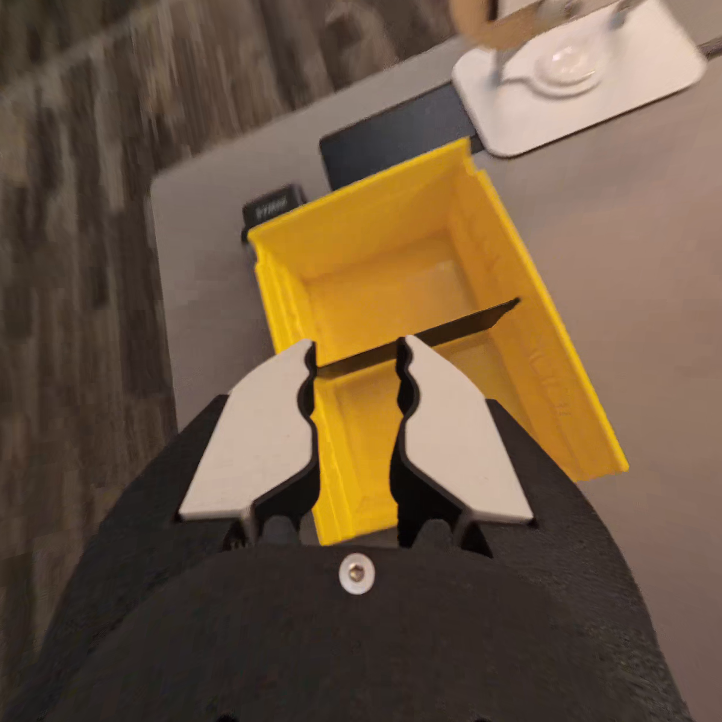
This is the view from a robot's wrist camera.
What distance is the spot at column 58, row 559 from the camera at (mm)? 1226 mm
Is the spot at column 446, row 367 farther from the camera than the spot at column 126, row 710, or is it the other way around? the spot at column 446, row 367
The spot at column 441, row 599 is how far from the camera (mm)? 47 mm
Tell me how far into the scene the spot at column 220, row 363 sits, measured from the camera. Report lengths in mm. 386 mm
